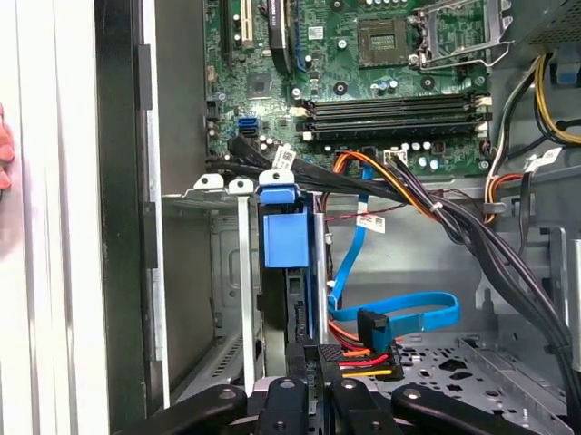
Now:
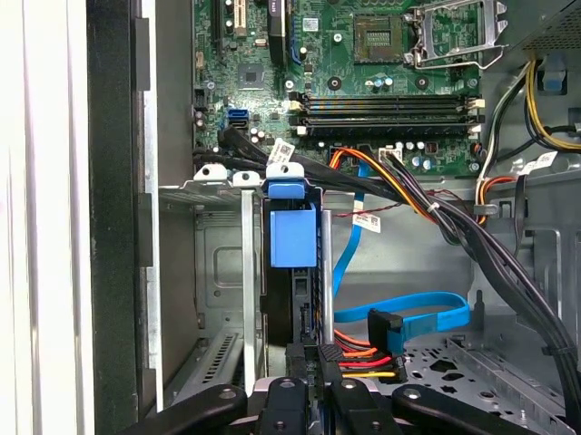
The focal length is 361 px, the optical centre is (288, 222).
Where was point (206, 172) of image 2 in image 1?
[205, 181]
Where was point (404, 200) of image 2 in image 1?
[407, 201]
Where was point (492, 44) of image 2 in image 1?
[497, 41]
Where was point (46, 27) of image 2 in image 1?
[75, 51]
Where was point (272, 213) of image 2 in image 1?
[265, 217]
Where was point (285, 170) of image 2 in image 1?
[276, 177]
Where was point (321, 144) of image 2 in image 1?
[328, 148]
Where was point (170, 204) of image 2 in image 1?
[182, 210]
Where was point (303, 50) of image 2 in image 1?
[308, 58]
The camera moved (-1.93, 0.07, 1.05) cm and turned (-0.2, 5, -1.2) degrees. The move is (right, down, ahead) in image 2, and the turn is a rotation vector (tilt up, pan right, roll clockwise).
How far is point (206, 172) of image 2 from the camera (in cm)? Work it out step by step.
Same point in image 1: (205, 181)
Lens distortion: small
Corrected for the turn = (205, 181) rotated by (0.2, -5, 1.2) degrees = (172, 177)
Disparity in x = 172 - 206 = -34 px
Pixels from centre = 172 - 288 = -116 px
Depth = (focal length * move right - pixels from centre * move ahead) / disparity = (361 * (-1.93) - (-116) * 1.05) / (-34) = (-696.73 - (-121.8)) / (-34) = -574.93 / (-34) = 16.9 cm
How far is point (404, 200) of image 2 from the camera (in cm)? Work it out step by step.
Same point in image 1: (407, 201)
Lens distortion: small
Corrected for the turn = (407, 201) rotated by (0.2, -5, 1.2) degrees = (373, 202)
Disparity in x = 373 - 404 = -31 px
Pixels from centre = 373 - 288 = 85 px
Depth = (focal length * move right - pixels from centre * move ahead) / disparity = (361 * (-1.93) - 85 * 1.05) / (-31) = (-696.73 - 89.25) / (-31) = -785.98 / (-31) = 25.4 cm
